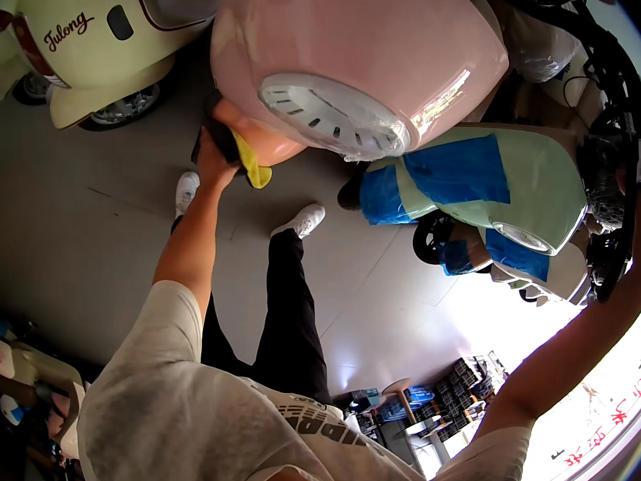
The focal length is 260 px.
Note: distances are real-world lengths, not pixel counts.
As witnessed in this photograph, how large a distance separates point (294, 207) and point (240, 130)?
61.9cm

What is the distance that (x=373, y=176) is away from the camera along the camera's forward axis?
77.3cm

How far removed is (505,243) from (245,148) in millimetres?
889

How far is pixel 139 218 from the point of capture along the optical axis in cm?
108.1

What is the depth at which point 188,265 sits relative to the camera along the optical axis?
13.73 inches

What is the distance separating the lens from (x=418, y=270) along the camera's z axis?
1.661 m

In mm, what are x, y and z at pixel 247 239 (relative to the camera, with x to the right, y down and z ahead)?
(-366, -7, 1260)

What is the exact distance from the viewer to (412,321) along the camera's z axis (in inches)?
81.67

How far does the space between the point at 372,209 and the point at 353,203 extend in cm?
18.0

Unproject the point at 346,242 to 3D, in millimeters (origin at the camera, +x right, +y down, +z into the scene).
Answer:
(140, 13, 1355)

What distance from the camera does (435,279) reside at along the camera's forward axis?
6.027 feet

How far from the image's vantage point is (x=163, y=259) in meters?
0.335

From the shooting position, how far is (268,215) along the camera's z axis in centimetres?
122.1

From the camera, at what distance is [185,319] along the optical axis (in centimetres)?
27.0

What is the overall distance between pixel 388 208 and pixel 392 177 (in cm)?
9.7

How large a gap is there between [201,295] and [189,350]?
0.360ft

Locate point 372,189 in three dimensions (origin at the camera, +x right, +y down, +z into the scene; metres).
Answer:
(0.164, -0.158, 0.783)
